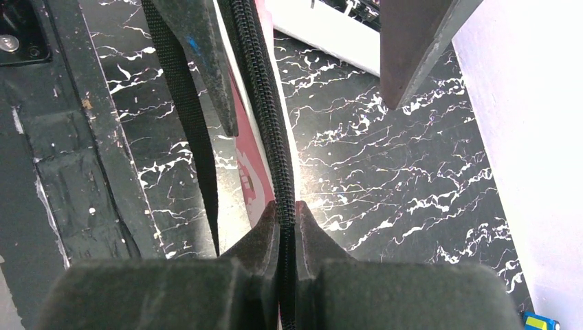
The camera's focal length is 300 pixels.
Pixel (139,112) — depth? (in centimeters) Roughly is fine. 39 centimeters.
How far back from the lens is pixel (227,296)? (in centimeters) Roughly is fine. 3 centimeters.
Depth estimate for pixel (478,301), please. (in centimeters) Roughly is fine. 3 centimeters.
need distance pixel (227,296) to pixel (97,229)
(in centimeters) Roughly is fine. 41 centimeters.
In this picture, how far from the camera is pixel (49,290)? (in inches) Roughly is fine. 13 inches.
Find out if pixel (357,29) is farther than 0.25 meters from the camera Yes.
